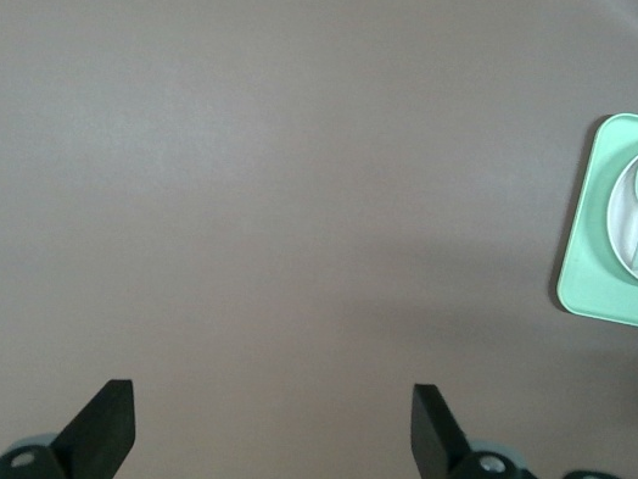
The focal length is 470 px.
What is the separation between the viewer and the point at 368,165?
61.7 cm

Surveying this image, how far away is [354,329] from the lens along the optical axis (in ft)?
2.099

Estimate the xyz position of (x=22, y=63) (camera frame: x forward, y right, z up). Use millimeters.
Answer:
(592, -386, 228)

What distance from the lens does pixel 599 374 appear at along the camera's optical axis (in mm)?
653

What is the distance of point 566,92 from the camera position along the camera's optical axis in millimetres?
613

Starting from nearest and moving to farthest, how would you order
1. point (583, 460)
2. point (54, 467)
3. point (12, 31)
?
point (54, 467) → point (12, 31) → point (583, 460)

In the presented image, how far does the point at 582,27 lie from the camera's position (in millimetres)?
605

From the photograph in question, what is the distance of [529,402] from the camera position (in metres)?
0.655

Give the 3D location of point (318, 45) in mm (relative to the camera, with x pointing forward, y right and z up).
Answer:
(600, -1, 248)

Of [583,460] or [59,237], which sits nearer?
[59,237]

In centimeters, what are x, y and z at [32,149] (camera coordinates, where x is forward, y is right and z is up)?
(60.5, -37.9, 11.9)

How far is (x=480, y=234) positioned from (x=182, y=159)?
40.5 centimetres

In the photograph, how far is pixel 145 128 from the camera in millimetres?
605

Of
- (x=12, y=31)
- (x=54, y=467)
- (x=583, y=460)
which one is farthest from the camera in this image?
(x=583, y=460)

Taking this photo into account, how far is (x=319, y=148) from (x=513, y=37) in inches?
11.22

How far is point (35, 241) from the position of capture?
0.618 m

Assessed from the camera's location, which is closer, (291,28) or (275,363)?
(291,28)

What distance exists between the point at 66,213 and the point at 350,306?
39.8 centimetres

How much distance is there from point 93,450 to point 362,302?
1.736ft

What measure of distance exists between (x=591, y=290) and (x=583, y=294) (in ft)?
0.035

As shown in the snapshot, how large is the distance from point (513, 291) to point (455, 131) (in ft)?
0.746

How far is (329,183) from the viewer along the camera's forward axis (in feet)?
2.030

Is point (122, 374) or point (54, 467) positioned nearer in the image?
point (54, 467)
